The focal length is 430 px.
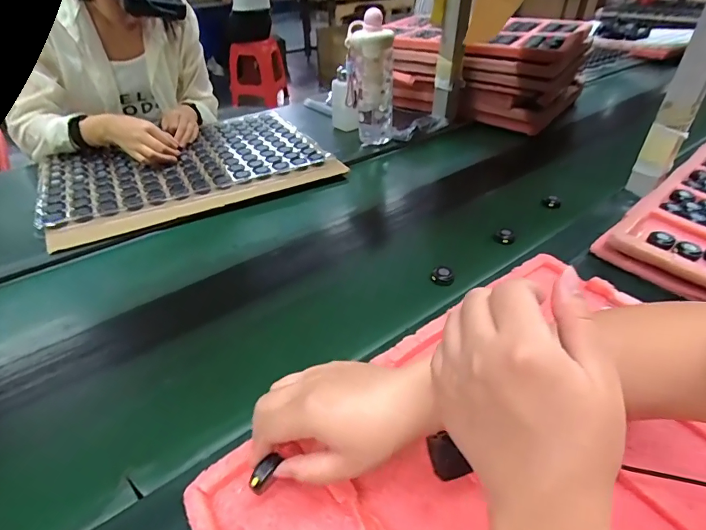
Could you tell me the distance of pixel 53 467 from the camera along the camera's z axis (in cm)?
37.1

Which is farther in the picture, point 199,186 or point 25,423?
point 199,186

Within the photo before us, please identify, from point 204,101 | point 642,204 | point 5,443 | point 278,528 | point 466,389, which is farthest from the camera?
point 204,101

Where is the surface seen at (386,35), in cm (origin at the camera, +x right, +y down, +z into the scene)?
(6.4, -44.0, 81.8)

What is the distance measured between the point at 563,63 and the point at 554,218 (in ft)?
1.357

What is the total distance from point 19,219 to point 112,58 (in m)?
0.505

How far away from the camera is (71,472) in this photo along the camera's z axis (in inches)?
14.52

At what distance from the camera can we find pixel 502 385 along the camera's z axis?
0.200 m

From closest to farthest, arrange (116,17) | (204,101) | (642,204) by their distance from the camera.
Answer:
1. (642,204)
2. (116,17)
3. (204,101)

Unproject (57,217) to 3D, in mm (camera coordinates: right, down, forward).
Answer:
(-468, -75, 673)

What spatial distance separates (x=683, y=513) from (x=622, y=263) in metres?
0.339

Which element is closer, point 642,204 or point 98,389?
point 98,389

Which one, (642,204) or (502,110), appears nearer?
(642,204)

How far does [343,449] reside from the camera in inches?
11.13

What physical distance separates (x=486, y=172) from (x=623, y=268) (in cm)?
33.3

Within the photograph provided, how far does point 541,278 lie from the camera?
0.546m

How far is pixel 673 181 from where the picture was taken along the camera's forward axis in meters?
0.684

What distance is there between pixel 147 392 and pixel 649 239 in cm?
63.9

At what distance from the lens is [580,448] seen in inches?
7.42

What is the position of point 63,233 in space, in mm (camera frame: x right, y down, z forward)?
(-441, -48, 649)

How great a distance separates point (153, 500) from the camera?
0.357 m

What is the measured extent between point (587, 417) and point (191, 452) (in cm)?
33.9

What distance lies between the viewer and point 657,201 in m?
0.637
